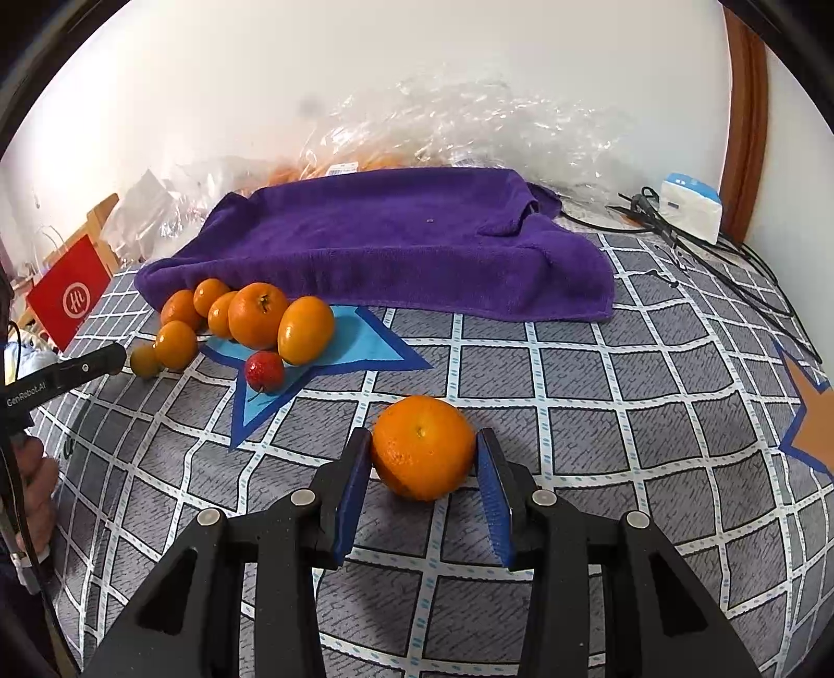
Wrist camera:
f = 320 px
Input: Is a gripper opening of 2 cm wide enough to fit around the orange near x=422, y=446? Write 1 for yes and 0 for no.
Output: 0
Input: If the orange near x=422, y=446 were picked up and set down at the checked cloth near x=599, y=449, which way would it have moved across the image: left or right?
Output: Right
